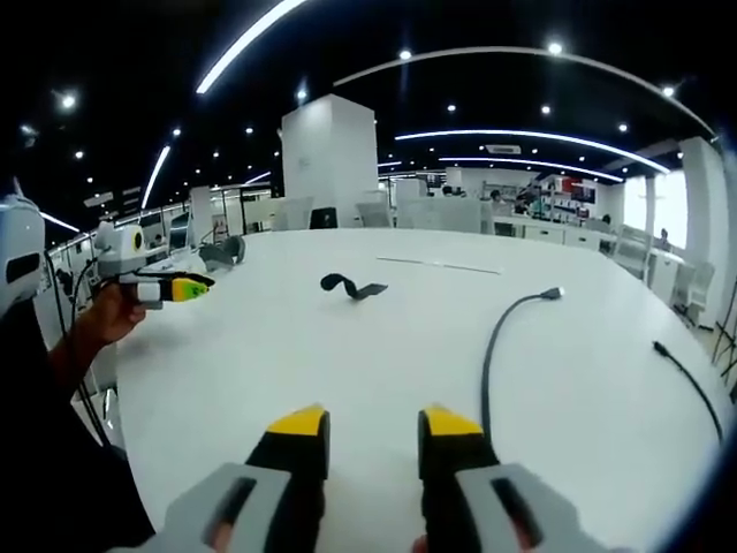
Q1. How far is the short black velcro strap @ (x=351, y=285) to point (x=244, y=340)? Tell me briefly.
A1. Roughly 0.161 m.

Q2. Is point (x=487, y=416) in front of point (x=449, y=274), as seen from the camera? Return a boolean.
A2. True

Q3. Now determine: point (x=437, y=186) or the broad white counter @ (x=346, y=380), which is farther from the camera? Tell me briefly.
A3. Probably point (x=437, y=186).

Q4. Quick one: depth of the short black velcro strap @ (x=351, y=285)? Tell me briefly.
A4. It's roughly 0.335 m from the lens.

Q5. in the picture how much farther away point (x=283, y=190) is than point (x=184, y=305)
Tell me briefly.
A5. Around 2.863 m deeper.

